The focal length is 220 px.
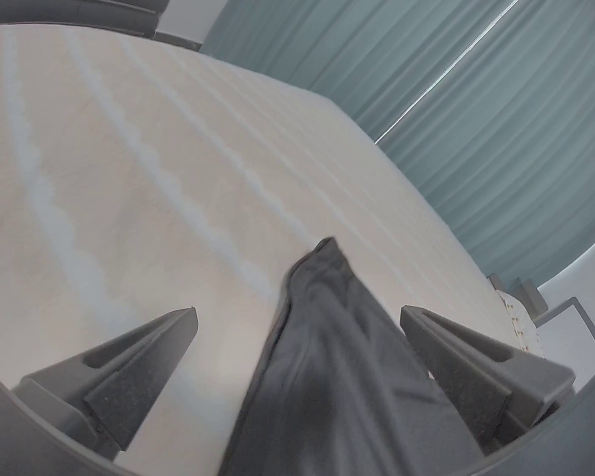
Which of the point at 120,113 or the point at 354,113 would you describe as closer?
the point at 120,113

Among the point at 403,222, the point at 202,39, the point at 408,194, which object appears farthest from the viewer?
the point at 202,39

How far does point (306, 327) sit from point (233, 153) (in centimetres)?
16.5

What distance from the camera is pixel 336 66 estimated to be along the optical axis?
112.8 cm

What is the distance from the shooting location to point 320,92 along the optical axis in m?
1.246

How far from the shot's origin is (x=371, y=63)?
103.9 cm

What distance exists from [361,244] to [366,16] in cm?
151.5

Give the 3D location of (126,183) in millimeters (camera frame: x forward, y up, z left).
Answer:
(112, 30, 105)

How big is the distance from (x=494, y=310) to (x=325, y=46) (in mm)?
1663

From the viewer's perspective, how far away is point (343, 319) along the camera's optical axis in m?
0.146

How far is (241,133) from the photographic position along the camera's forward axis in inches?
9.04

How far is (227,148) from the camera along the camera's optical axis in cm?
19.8

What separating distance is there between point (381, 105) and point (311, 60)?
0.557 metres

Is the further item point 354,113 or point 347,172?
point 354,113

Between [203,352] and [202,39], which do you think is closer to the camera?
[203,352]

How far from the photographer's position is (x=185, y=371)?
0.086 meters

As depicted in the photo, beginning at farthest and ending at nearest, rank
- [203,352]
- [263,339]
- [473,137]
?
[473,137], [263,339], [203,352]

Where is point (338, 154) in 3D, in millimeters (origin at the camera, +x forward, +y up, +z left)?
(426, 168, -84)

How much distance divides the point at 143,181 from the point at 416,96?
1438 millimetres

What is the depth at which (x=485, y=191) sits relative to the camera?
110.3 cm

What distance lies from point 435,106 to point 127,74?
1.428 metres

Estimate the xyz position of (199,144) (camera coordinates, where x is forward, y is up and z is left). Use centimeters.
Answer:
(17.5, 8.0, 8.7)

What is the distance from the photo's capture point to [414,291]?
0.924 feet
